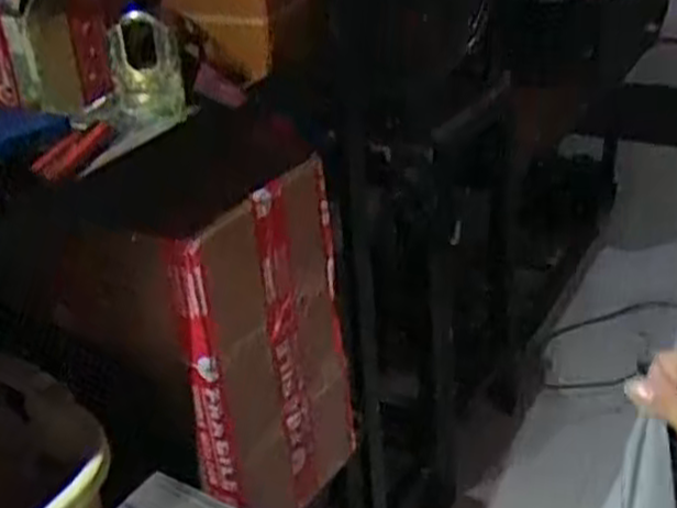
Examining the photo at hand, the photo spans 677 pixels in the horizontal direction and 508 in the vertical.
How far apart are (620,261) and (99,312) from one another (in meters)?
1.920

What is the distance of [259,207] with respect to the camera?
785 mm

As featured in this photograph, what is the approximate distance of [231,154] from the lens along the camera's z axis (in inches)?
29.07

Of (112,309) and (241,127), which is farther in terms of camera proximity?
(112,309)

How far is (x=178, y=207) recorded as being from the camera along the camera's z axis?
2.548 feet

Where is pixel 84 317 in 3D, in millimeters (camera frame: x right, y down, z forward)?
(-251, 62, 851)

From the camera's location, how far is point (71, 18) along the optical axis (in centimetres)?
71.3

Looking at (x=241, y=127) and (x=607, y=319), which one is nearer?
(x=241, y=127)

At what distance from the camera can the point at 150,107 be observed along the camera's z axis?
707 millimetres

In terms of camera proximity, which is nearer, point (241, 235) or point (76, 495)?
point (76, 495)

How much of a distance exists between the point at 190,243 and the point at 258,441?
0.285 metres

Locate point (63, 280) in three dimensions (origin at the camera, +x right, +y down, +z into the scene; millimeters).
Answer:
(-266, 26, 831)

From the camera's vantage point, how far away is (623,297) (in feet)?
7.714

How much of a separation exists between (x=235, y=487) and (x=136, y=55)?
0.416m

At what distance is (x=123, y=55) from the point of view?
0.682m

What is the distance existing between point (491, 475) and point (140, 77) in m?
1.339

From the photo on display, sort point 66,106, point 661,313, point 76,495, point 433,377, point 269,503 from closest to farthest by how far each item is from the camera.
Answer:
1. point 76,495
2. point 66,106
3. point 269,503
4. point 433,377
5. point 661,313

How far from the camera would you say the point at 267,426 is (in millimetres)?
906

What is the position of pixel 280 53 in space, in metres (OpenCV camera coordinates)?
(-0.074, -0.258, 1.114)

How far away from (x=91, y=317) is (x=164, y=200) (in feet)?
0.521

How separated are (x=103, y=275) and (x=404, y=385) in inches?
43.56

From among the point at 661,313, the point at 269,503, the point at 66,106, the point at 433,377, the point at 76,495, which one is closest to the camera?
the point at 76,495

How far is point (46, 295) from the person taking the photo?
0.842 m
